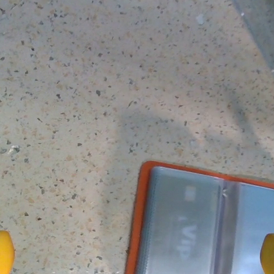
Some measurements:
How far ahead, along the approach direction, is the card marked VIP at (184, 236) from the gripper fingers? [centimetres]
6.7 centimetres.
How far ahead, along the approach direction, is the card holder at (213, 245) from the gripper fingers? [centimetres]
6.9 centimetres.
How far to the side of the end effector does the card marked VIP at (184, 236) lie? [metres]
Right by 0.035 metres.
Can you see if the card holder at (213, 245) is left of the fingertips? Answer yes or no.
No.
